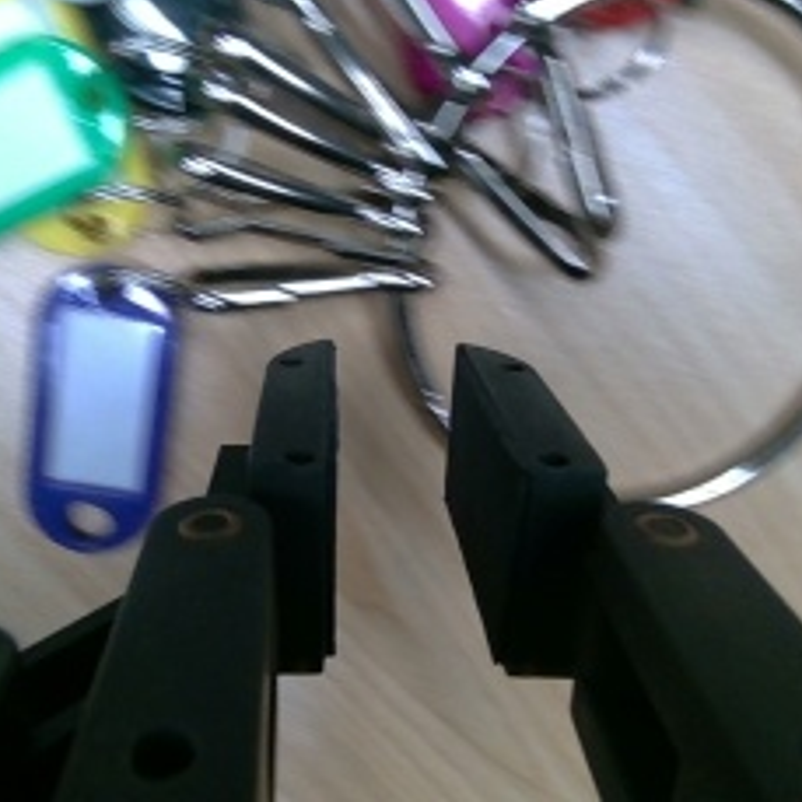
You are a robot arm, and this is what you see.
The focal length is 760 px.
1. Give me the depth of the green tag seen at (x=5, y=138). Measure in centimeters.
approximately 10.3 centimeters
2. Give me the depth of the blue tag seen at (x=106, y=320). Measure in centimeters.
approximately 11.5 centimeters
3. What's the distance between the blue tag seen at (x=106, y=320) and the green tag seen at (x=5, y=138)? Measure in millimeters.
approximately 29 millimeters
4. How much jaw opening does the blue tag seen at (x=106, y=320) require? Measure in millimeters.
approximately 20 millimeters
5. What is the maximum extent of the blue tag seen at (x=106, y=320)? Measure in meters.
approximately 0.046 meters
